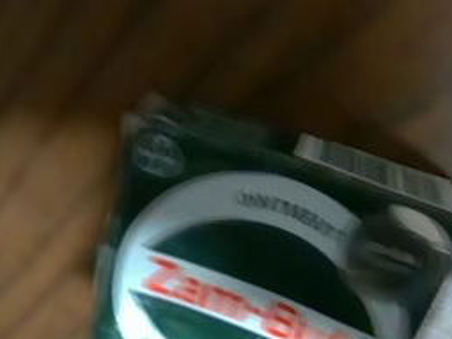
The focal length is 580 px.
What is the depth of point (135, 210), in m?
0.111
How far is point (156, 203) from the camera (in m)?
0.108
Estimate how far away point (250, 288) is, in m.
0.107
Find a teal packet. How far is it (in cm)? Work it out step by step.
Pixel: (284, 242)
Opposite edges: (106, 232), (412, 335)
Size in the image = sqrt((412 - 106)**2 + (335 - 232)**2) = 323 px
Actual size ~ 6.1 cm
Distance from the camera = focal length * actual size / size in the image = 580 * 6.1 / 323 = 11.0 cm
